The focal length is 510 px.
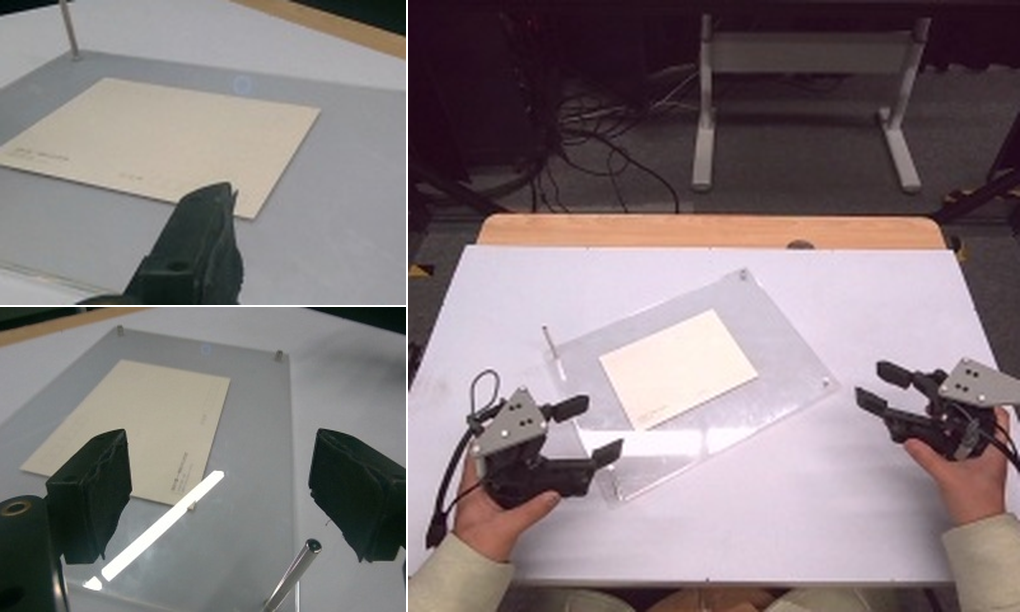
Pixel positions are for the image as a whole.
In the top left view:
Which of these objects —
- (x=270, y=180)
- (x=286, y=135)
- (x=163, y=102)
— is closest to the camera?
(x=270, y=180)

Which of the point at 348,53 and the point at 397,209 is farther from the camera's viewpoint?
the point at 348,53

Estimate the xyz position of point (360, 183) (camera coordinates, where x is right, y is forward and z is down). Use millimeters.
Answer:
(92, 290, 18)

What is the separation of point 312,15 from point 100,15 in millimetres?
243

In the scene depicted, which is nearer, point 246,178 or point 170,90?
point 246,178

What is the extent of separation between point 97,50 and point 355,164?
0.282 m

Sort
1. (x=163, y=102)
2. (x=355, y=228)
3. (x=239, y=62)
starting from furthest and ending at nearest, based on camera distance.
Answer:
(x=239, y=62) > (x=163, y=102) > (x=355, y=228)

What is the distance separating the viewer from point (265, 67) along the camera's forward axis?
0.447 meters

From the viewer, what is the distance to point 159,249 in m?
0.080

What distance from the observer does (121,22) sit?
564 millimetres

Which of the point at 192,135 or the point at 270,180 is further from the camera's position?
the point at 192,135

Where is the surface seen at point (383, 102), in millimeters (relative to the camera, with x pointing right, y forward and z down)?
(136, 374, -38)

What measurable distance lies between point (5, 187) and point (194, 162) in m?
0.108

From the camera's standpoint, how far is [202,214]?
9.2cm

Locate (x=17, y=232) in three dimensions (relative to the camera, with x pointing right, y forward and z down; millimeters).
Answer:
(-93, 280, 42)

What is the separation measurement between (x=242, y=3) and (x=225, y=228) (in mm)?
619

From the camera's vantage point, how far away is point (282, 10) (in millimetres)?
643

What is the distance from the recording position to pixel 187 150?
336 mm

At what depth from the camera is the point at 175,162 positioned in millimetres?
324

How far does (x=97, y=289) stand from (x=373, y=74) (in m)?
0.293

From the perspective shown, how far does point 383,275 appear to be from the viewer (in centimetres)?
22.6

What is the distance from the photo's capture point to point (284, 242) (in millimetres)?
253

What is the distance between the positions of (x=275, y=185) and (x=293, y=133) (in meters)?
0.062
